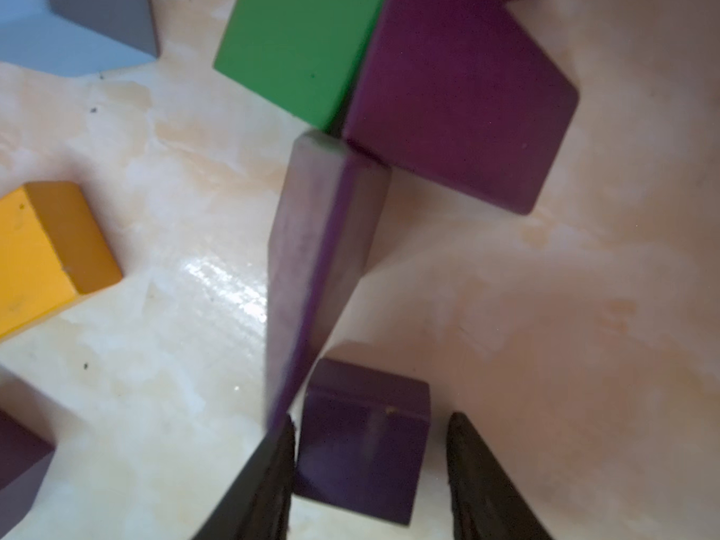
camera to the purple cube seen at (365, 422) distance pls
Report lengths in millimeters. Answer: 84 millimeters
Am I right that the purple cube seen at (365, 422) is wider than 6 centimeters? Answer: No
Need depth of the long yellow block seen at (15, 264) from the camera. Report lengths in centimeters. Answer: 9.1 centimeters
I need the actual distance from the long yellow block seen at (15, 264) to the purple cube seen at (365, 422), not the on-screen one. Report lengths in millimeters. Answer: 96 millimeters
